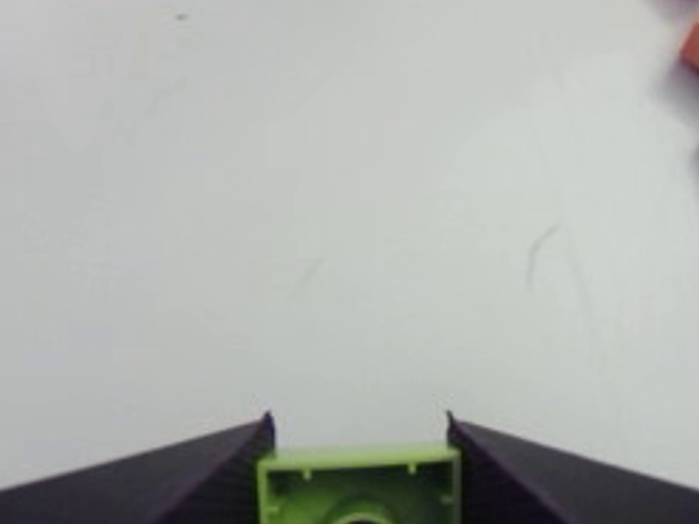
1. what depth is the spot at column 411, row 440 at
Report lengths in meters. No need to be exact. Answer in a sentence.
The camera sees the spot at column 411, row 440 at a depth of 0.16 m.
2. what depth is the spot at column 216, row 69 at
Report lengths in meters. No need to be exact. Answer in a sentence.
The camera sees the spot at column 216, row 69 at a depth of 0.20 m.
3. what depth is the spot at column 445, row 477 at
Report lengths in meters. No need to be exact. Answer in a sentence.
The camera sees the spot at column 445, row 477 at a depth of 0.10 m.
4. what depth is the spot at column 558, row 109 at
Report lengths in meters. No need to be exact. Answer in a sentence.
The camera sees the spot at column 558, row 109 at a depth of 0.18 m.
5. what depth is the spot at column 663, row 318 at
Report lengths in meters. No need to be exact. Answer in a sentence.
The camera sees the spot at column 663, row 318 at a depth of 0.16 m.
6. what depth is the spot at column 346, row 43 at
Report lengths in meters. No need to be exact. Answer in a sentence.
The camera sees the spot at column 346, row 43 at a depth of 0.20 m.
